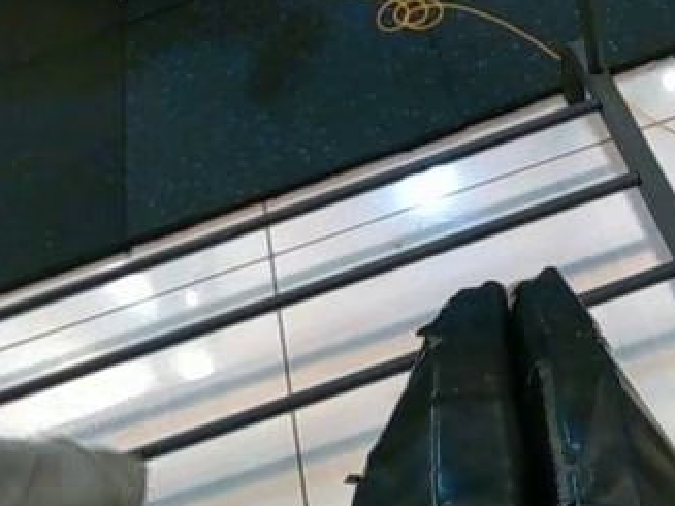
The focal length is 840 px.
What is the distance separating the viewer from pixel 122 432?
36.65 inches

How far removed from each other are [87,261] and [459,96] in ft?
1.666

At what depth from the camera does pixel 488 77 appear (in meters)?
1.028

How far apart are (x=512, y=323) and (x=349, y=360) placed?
80.7cm

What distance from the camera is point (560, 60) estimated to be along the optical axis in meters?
1.004

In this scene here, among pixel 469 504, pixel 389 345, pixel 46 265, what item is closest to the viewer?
pixel 469 504

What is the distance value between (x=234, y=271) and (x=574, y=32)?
1.688ft

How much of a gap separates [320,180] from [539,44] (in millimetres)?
325

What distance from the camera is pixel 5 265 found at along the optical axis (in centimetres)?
112.4

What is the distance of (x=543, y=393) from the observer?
77mm

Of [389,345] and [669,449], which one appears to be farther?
[389,345]

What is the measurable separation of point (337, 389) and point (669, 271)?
0.353 m

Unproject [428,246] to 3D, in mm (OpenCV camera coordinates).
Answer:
(102, -7, 921)

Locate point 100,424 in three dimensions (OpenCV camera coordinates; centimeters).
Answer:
(-25.3, 18.4, 94.5)

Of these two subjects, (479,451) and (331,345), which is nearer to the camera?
(479,451)

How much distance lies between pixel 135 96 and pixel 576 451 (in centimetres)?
122.1

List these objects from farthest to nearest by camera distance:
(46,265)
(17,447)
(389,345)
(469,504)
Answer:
(46,265)
(389,345)
(17,447)
(469,504)

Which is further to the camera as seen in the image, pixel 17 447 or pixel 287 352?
pixel 287 352

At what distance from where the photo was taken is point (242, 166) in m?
1.085

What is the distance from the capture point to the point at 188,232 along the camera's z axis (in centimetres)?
106.3

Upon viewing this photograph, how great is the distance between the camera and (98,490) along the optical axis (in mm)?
303

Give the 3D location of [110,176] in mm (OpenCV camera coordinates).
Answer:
(-300, -103, 1151)

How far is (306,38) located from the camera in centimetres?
117.9
